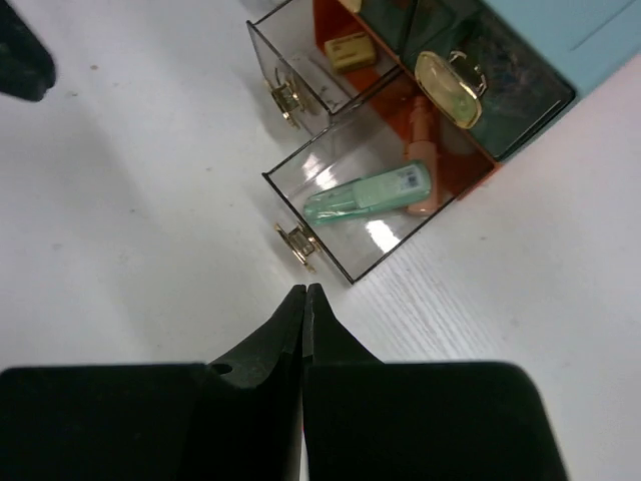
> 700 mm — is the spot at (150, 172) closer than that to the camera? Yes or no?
yes
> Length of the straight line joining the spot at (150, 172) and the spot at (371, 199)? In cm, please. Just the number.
16.5
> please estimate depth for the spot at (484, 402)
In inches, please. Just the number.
1.2
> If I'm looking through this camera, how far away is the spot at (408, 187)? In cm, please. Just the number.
25.1
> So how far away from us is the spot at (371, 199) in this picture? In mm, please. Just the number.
259
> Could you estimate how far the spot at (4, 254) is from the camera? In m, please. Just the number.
0.285
